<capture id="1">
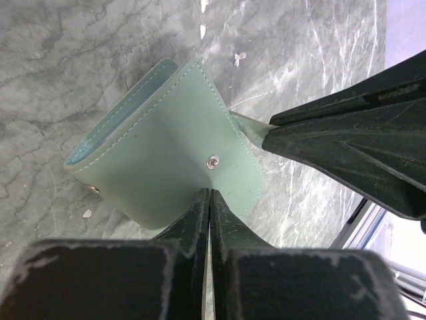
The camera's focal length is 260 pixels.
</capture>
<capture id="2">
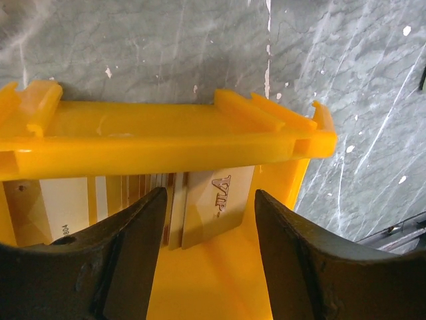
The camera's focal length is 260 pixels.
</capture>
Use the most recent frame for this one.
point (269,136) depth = 9.9 centimetres
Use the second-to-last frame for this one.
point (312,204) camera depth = 28.8 centimetres
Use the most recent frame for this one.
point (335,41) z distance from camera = 17.0 centimetres
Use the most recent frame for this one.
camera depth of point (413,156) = 26.7 centimetres
